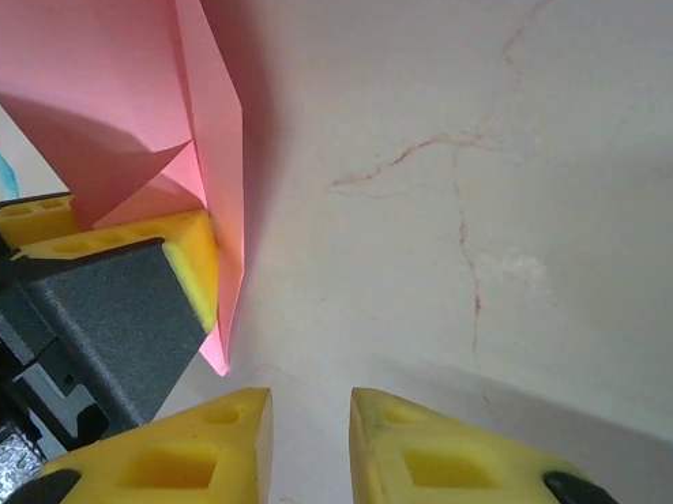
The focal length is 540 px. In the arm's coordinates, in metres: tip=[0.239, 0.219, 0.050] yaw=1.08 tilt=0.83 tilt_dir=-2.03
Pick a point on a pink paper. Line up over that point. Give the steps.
Pink paper: at (123, 18)
Going straight down, the gripper lands at: (447, 317)
Gap right in the picture ≈ -0.107 m
Gap up in the picture ≈ 0.054 m
Picture right, in the arm's axes = (cos(yaw), sin(yaw)) = (cos(1.08), sin(1.08)) = (0.471, 0.882)
Picture up, in the arm's axes = (-sin(yaw), cos(yaw)) = (-0.882, 0.471)
Move = gap right · picture right + gap up · picture up = -0.107 · (0.471, 0.882) + 0.054 · (-0.882, 0.471) = (-0.098, -0.069) m
Goal = tip + move = (0.239, 0.219) + (-0.098, -0.069) = (0.141, 0.150) m
Length of the move = √((-0.098)² + (-0.069)²) = 0.120 m
Already lined up (within 0.02 m)? 0.120 ≥ 0.02, so no
